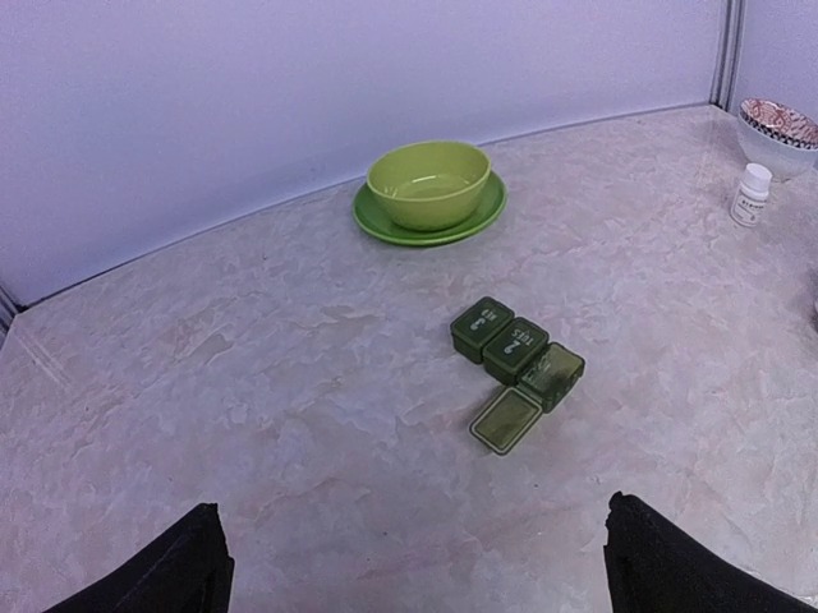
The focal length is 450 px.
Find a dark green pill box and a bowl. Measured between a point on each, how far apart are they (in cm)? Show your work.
Dark green pill box: at (487, 318), depth ~ 30.1 cm
Bowl: at (427, 184), depth ~ 44.0 cm
Gap in the image plane ~ 13.5 cm
Depth gap = 44.0 - 30.1 = 13.9 cm
Distance = sqrt(gap in the image plane**2 + depth gap**2) = sqrt(13.5**2 + 13.9**2) = 19.4 cm
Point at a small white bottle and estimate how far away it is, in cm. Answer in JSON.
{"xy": [754, 188], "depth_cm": 33.6}
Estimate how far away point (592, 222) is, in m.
0.396
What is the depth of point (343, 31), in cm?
42.0
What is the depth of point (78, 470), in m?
0.279
